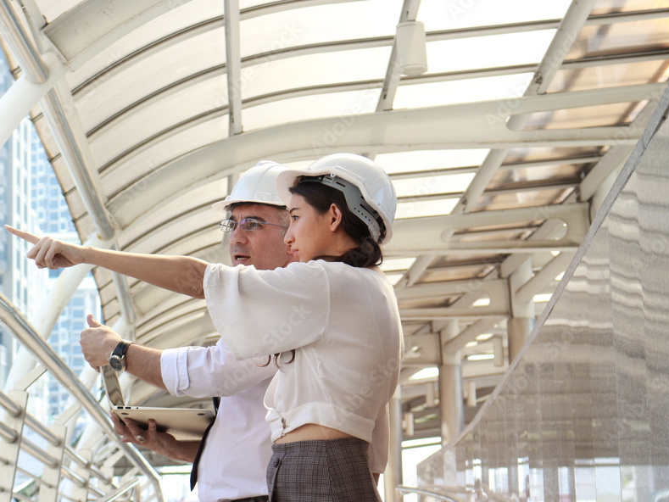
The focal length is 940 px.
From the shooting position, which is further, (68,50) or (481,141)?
(481,141)

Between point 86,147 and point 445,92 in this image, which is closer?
point 86,147

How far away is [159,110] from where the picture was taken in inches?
396

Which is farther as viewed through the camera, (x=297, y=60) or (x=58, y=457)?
(x=297, y=60)

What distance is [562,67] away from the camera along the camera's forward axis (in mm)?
10308

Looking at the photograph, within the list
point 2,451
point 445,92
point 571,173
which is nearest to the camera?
point 2,451

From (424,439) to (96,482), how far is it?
26478mm

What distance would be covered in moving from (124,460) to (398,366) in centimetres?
2360

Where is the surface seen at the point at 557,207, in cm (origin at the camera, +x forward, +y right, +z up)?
(1473, 346, 68)

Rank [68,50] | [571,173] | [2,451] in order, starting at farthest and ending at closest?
[571,173], [68,50], [2,451]

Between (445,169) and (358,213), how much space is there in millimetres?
10751

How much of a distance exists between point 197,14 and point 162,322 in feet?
31.3

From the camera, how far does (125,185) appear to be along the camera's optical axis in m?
11.3

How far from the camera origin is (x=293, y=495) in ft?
7.14

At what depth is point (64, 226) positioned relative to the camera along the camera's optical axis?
12.5 m

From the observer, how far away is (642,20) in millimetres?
9561

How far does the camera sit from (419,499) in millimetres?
7551

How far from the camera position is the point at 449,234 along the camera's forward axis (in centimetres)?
1471

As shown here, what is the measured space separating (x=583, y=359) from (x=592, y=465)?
0.31 metres

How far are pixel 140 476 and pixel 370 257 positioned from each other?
515 centimetres

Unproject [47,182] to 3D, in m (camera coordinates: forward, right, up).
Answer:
(10.44, -3.22, 0.77)

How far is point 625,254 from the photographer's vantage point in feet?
7.78

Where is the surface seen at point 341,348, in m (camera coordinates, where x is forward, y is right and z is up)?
(2.26, 0.02, -0.24)
